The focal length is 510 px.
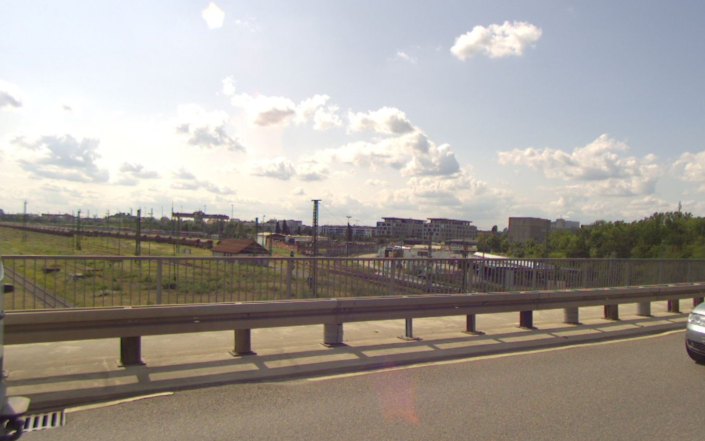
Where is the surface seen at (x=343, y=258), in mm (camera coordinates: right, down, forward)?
(-179, 742, 10382)

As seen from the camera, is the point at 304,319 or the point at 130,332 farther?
the point at 304,319

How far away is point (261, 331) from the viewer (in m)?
7.59

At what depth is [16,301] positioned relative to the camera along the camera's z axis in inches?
101

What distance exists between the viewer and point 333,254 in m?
10.2

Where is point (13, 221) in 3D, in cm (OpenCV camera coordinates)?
(-172, 1, 259)

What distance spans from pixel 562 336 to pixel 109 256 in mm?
7515

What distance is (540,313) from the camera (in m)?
10.4

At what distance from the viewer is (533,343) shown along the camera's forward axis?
26.3 feet

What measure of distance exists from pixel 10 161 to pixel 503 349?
6.76 meters

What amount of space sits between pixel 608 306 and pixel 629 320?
17.9 inches

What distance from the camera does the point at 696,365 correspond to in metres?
6.81

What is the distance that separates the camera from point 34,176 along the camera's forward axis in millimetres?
2643

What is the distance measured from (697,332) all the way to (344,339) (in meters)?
4.66

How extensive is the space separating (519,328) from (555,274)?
591cm

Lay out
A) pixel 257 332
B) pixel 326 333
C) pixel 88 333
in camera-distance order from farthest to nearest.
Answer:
pixel 257 332 > pixel 326 333 > pixel 88 333

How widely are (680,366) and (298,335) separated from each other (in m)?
5.22

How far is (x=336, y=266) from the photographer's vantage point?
10.2 metres

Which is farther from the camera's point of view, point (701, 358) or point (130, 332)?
point (701, 358)

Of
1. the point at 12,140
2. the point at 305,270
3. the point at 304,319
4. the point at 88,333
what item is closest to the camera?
the point at 12,140

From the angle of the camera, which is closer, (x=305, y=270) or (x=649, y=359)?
(x=649, y=359)

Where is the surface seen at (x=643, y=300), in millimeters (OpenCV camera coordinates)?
(6401, 1699, 11268)

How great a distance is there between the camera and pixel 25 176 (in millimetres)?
2656
